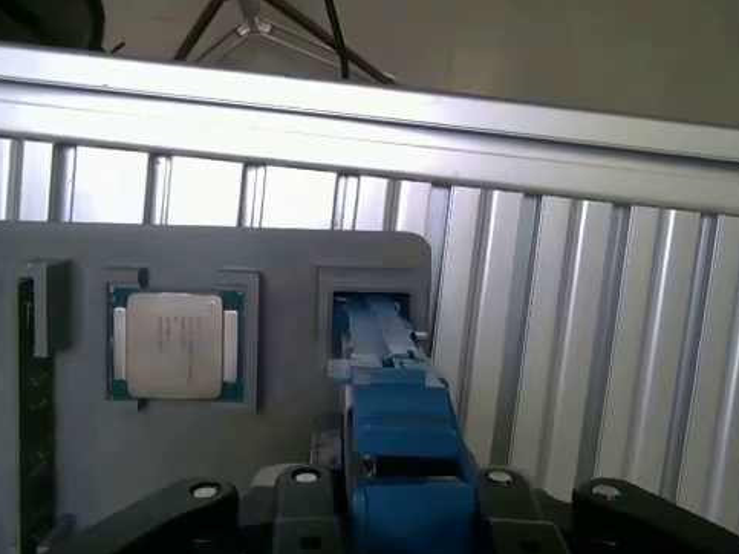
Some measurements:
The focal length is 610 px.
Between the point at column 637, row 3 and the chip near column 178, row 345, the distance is 1124 mm.
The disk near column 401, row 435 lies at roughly 122 mm from the camera.
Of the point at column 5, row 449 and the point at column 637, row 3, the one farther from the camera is the point at column 637, row 3.
